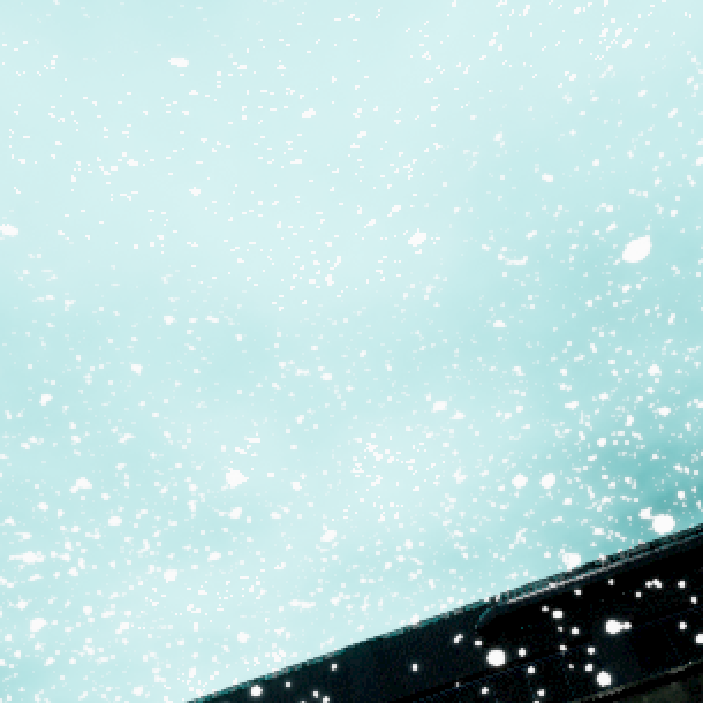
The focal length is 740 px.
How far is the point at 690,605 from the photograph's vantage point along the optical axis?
21626mm

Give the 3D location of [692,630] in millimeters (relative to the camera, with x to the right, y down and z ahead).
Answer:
(10581, 8901, 21192)

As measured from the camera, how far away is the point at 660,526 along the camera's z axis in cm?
314

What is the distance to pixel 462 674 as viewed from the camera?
890 inches

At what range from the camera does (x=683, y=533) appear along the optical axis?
76.1 feet

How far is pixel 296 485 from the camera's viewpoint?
14.3 meters

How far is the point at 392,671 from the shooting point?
23.5m

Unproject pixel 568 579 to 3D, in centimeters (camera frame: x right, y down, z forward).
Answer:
(698, 762, 2240)

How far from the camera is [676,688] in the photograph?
1.82m

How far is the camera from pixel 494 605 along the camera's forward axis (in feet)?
74.9

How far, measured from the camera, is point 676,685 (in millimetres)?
1819
